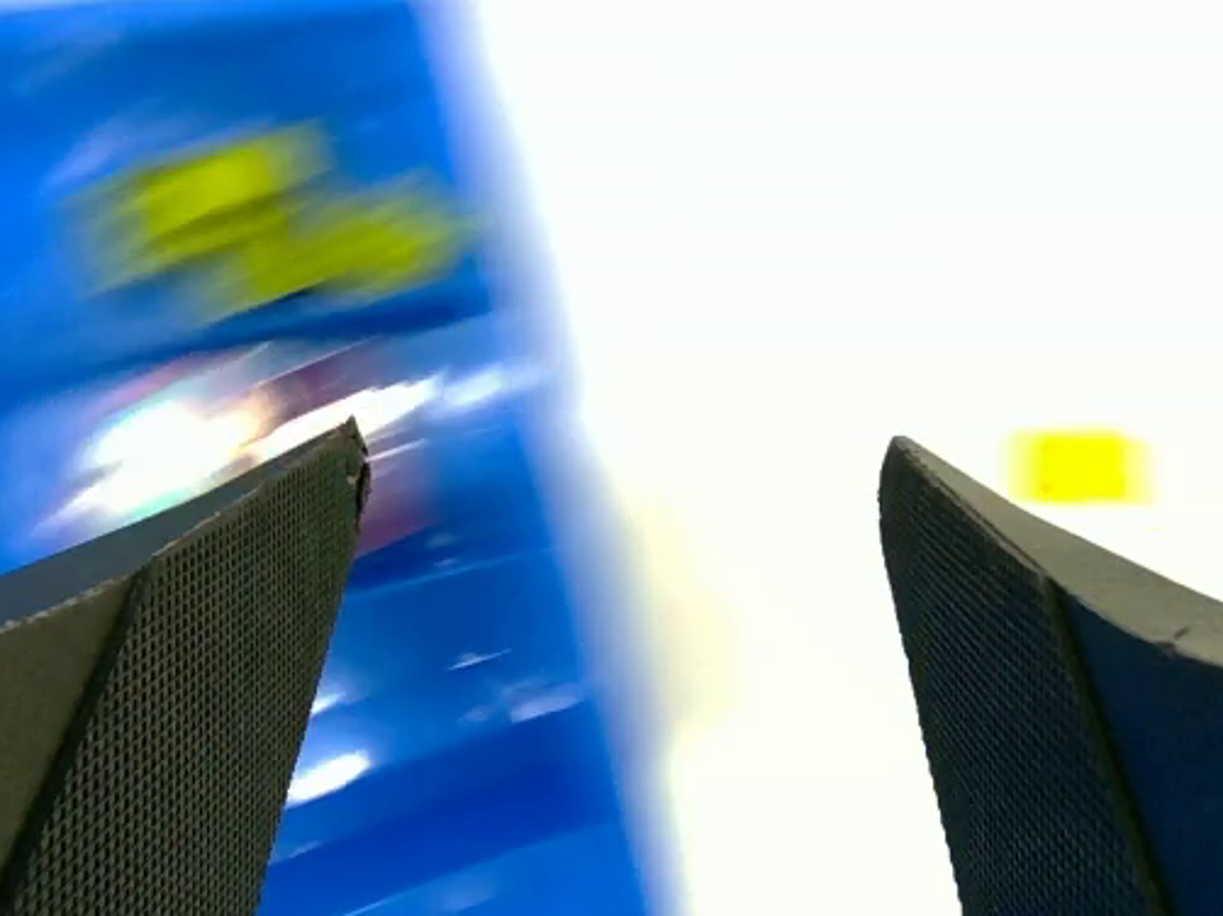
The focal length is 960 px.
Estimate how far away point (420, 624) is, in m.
0.33
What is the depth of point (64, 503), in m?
0.30
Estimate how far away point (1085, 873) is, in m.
0.08
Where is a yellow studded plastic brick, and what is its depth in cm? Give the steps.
Location: (1056, 466)
Edges: (1079, 432), (1079, 503)
Span in the image = 503 - 432 = 71 px
True span ≈ 3.2 cm
Distance = focal length · true span / span in the image = 960 · 3.2 / 71 = 43.3 cm
